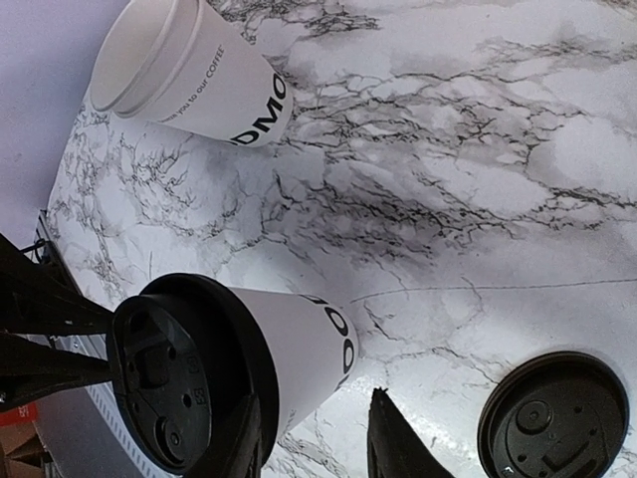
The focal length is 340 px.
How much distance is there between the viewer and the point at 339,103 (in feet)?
0.741

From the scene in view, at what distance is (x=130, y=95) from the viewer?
14.5 centimetres

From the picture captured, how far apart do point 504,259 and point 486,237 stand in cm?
1.6

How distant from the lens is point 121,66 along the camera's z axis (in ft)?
0.485

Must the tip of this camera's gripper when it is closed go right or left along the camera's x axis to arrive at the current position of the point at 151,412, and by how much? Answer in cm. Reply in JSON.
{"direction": "left", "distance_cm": 6.1}

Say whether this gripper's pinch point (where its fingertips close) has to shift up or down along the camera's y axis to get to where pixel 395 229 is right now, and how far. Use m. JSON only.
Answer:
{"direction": "up", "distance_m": 0.056}

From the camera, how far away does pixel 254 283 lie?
0.805ft

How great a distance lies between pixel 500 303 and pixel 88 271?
0.466 metres

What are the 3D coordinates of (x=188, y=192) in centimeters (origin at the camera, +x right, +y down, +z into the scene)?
(-11.0, -3.9, 29.6)

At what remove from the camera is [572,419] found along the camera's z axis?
0.386 ft

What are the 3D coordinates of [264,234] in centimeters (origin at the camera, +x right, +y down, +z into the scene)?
(-3.3, -0.1, 24.6)

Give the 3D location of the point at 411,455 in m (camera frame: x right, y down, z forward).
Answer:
(0.022, 0.047, 0.061)

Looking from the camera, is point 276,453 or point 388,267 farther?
point 276,453

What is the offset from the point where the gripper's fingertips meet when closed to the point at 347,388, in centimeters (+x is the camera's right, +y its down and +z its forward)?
(2.2, 4.4, 10.6)

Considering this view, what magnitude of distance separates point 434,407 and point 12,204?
0.792m

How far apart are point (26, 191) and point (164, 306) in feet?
2.275

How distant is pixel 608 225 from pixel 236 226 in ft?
0.818

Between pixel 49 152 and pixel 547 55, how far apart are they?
762mm

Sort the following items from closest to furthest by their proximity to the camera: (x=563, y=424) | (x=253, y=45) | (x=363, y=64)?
(x=563, y=424)
(x=363, y=64)
(x=253, y=45)

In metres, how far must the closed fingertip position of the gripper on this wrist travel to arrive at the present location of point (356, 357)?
0.105

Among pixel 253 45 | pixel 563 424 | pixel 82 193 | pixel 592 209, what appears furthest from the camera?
pixel 82 193

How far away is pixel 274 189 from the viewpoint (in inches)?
9.67

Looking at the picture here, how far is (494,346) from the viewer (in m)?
0.160

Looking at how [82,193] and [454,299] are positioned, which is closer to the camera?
[454,299]

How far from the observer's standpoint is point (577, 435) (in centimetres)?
11.4

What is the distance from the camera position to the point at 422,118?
195 millimetres

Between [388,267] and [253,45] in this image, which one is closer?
[388,267]
